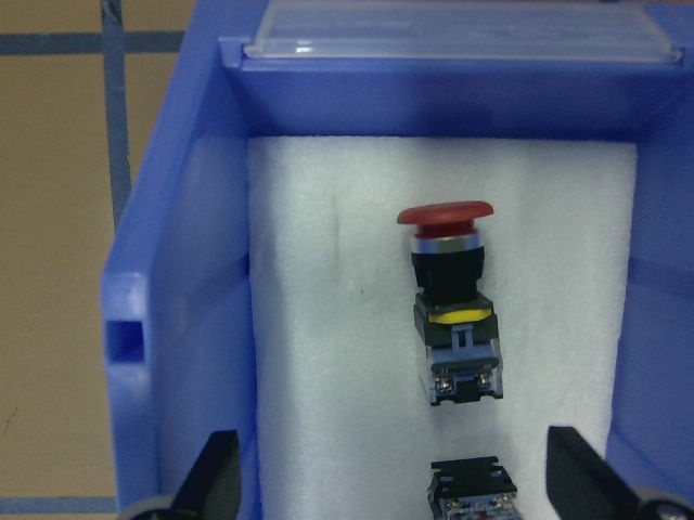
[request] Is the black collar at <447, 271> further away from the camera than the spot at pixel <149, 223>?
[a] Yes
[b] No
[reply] a
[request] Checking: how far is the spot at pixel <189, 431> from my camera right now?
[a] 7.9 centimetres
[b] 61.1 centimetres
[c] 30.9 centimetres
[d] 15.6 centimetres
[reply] d
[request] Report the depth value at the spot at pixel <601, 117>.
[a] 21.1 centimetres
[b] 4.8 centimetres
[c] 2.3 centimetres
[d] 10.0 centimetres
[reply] a
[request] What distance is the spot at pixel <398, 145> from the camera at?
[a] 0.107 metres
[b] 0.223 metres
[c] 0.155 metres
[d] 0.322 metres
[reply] b
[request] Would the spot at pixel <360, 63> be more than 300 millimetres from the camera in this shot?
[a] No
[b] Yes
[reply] a
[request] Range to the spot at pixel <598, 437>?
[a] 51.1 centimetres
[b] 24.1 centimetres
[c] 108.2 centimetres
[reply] b
